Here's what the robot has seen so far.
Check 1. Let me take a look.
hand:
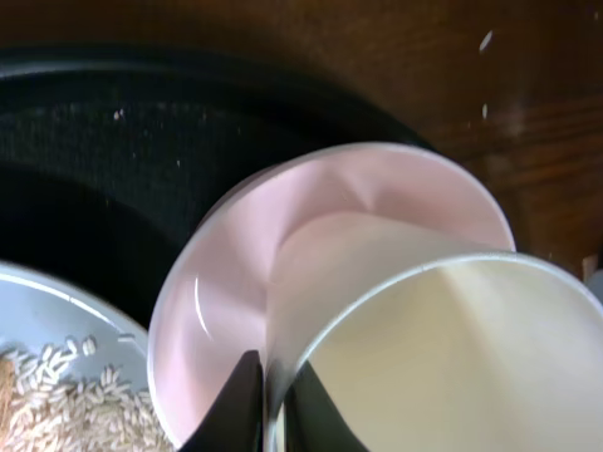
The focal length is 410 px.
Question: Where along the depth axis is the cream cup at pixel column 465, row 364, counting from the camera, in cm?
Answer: 13.6 centimetres

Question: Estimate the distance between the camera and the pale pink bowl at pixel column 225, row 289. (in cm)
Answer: 14.7 centimetres

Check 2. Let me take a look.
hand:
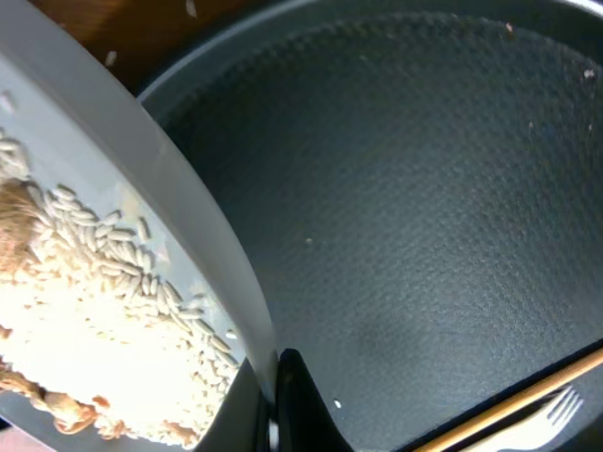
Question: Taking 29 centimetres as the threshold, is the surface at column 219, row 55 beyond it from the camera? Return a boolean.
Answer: false

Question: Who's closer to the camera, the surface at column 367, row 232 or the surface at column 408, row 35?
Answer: the surface at column 408, row 35

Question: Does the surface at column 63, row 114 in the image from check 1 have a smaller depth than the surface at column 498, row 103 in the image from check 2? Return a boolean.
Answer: true

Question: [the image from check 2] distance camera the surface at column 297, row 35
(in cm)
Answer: 16.9 centimetres

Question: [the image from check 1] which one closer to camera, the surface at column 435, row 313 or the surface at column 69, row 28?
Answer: the surface at column 69, row 28

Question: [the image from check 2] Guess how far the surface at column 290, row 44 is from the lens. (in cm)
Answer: 17.1 centimetres

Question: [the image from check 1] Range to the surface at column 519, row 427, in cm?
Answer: 12.0 centimetres

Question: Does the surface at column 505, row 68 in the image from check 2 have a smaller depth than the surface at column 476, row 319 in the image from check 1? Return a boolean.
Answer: false

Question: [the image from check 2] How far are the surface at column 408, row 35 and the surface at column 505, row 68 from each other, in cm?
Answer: 4.5 centimetres

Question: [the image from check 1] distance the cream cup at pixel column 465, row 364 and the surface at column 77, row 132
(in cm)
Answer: 14.7 centimetres

